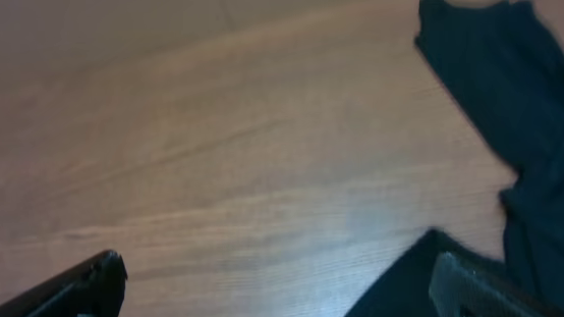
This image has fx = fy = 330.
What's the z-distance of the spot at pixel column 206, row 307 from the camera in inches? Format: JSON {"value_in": 14.1}
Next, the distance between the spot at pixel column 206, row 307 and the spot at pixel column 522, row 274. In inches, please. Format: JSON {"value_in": 12.1}
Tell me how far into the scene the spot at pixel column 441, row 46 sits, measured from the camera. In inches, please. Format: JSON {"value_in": 18.9}
